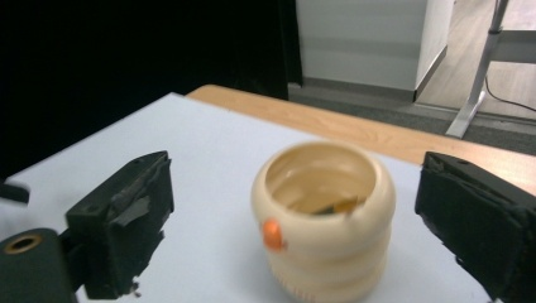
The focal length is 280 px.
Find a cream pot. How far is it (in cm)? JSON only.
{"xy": [324, 221], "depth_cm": 16.6}
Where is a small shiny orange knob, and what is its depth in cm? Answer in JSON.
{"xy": [272, 234], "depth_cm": 17.2}
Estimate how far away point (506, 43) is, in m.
1.210
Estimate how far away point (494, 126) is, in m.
1.341
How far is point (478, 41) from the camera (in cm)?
217.7
